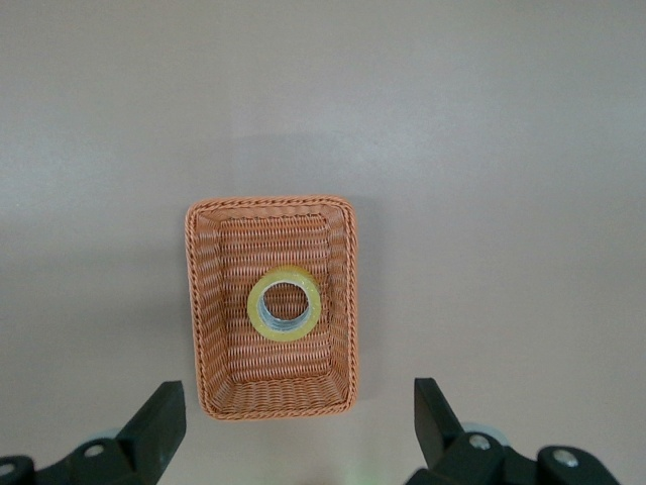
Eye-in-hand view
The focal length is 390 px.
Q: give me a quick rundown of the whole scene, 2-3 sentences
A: An orange-brown woven basket sits on a plain, slightly shiny grey surface with a yellowish roll of tape inside it. Two black gripper fingers show at the bottom left and bottom right corners. Nothing else is on the surface.
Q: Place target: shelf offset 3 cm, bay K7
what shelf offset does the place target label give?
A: 3 cm
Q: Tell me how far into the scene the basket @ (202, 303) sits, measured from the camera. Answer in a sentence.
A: Its depth is about 58 centimeters.
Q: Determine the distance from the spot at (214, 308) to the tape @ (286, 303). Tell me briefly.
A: Best guess: 11 centimeters.
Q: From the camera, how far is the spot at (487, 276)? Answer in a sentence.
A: Its depth is about 64 centimeters.
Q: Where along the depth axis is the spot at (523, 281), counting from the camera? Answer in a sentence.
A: It's 65 centimeters away.
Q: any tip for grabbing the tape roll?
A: Grip it gently across its outer edges and lift straight up so it clears the sides around it.
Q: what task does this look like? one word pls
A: Pick-and-place
